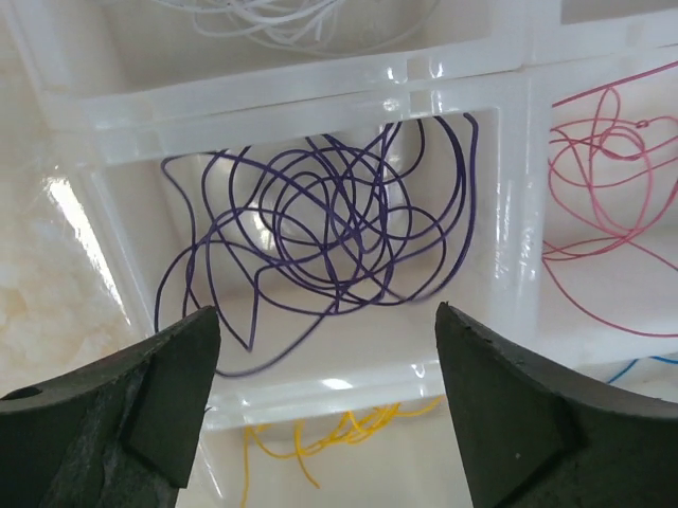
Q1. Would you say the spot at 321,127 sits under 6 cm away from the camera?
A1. no

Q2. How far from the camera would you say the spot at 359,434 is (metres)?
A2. The camera is 0.284 m from the spot at 359,434.

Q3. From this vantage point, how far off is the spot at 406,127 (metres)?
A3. Roughly 0.205 m.

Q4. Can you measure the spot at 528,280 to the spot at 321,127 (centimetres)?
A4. Somewhere around 10.2 cm.

